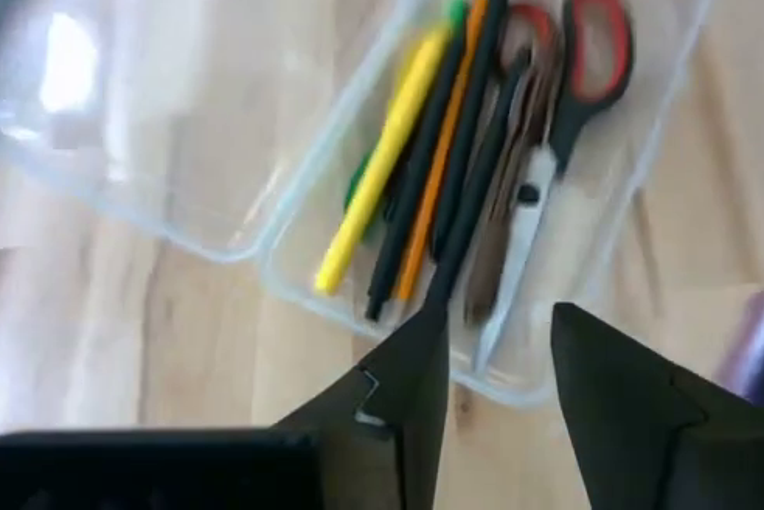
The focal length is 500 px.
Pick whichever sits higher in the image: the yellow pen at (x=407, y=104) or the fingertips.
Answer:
The yellow pen at (x=407, y=104)
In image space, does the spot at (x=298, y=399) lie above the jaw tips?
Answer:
No
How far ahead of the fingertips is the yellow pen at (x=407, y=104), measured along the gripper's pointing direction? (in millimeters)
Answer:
About 131 mm
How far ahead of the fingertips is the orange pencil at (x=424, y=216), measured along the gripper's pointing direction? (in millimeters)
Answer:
About 112 mm
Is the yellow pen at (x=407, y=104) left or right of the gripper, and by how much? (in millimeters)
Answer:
31 mm left
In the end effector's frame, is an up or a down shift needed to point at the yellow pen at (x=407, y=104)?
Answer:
Up
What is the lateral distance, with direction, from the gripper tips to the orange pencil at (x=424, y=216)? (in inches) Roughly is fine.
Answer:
1 in left
